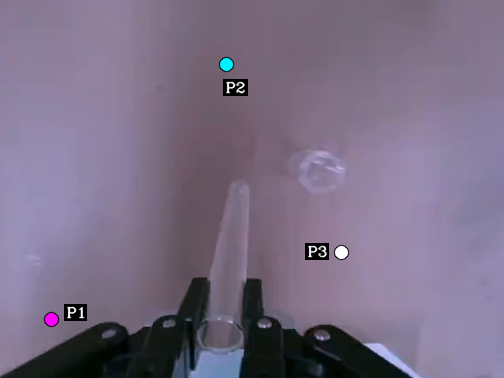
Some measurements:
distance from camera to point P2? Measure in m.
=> 0.40 m
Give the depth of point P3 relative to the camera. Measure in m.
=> 0.49 m
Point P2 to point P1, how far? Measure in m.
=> 0.39 m
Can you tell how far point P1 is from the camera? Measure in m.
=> 0.43 m
